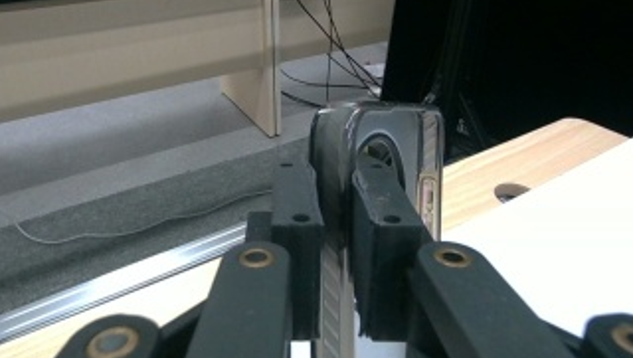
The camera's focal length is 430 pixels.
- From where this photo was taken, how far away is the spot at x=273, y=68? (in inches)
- 65.3 inches
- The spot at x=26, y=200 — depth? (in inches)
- 58.7 inches
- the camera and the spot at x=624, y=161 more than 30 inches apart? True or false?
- False
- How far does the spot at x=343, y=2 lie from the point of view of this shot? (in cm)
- 164.6 centimetres
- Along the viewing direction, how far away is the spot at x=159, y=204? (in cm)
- 148.6 centimetres
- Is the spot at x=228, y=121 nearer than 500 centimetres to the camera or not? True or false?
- True
